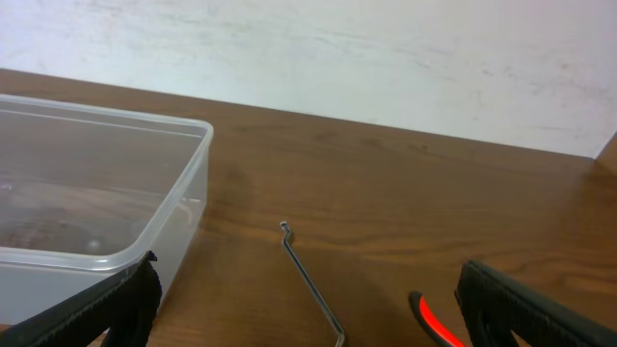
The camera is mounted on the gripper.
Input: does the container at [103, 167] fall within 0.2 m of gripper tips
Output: no
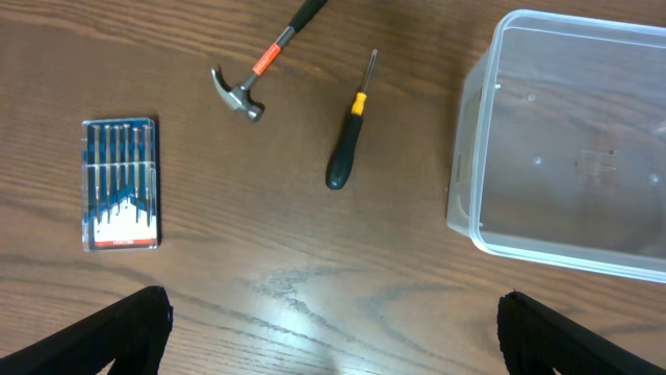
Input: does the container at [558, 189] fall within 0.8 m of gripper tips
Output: yes
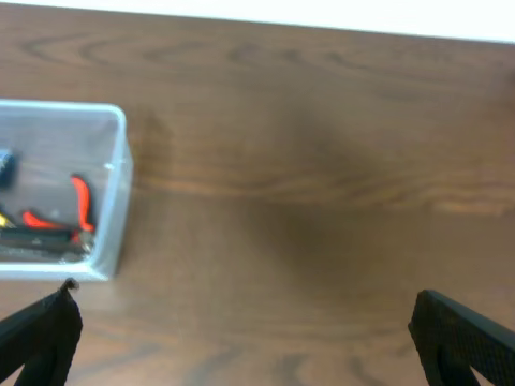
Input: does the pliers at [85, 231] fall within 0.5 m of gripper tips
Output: yes
